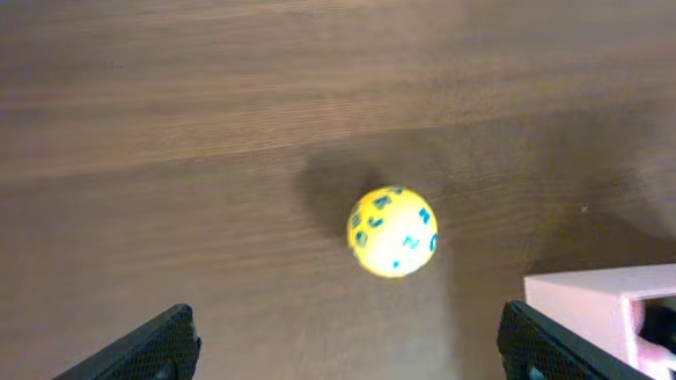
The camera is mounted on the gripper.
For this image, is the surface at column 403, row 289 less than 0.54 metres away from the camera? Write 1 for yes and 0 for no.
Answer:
1
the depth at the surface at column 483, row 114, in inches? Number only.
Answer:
13.3
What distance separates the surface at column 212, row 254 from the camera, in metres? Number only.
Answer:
0.302
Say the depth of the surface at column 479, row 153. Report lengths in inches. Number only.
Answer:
13.2
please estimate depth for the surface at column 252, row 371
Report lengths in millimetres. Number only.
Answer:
295
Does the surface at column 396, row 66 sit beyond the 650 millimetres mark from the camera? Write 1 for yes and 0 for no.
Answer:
0
